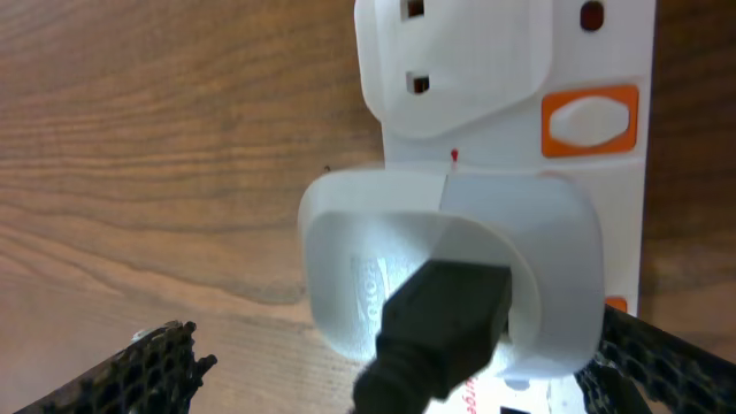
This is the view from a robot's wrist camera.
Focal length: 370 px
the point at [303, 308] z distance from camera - 172 millimetres.
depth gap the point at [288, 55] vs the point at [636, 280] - 48 millimetres.
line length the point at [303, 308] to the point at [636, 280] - 128 millimetres.
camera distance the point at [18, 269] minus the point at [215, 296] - 88 millimetres.
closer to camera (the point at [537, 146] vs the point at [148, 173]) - The point at [537, 146].
